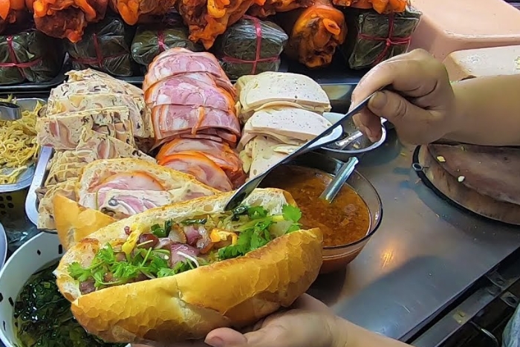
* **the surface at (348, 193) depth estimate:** 733 mm
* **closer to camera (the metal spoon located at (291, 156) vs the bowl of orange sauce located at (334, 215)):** The metal spoon
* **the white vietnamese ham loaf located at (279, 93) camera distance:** 794 mm
